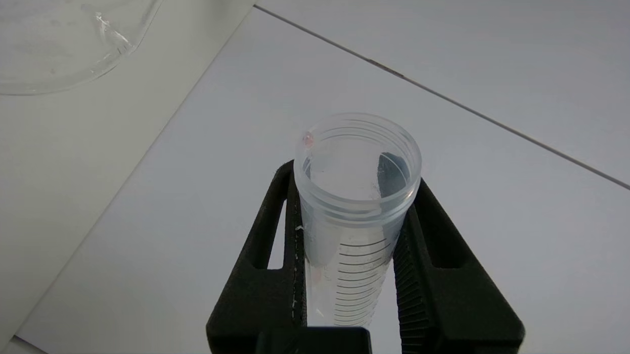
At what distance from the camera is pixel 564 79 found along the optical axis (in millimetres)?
399

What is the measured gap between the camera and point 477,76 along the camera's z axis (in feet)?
1.28

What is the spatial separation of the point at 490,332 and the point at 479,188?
292 millimetres

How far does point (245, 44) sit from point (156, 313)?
0.951 ft

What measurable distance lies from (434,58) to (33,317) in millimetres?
477

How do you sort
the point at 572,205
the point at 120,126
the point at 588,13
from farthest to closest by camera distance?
1. the point at 588,13
2. the point at 572,205
3. the point at 120,126

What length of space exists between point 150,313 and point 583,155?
48.1 cm

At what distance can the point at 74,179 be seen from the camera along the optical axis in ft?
0.83

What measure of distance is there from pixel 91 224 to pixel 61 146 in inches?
3.85

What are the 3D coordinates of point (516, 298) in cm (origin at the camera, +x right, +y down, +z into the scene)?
(19.9, 12.0, 31.8)

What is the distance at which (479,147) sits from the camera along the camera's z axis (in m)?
0.36

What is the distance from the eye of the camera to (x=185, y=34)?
297 mm

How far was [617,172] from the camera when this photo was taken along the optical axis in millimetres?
367

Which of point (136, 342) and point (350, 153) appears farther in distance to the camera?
point (136, 342)

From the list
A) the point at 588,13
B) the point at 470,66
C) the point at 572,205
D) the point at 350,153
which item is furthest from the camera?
the point at 588,13

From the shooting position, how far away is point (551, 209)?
349 millimetres

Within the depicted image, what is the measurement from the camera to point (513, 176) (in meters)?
0.36

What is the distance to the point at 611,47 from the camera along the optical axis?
419 mm

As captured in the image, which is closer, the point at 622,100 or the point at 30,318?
the point at 30,318

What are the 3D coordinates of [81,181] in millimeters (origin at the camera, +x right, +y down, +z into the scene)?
(-186, 4, 261)

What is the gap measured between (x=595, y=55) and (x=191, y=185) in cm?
51.1

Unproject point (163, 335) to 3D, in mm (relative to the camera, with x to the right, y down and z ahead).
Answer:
(-131, 137, 283)

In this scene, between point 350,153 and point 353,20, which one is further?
point 353,20
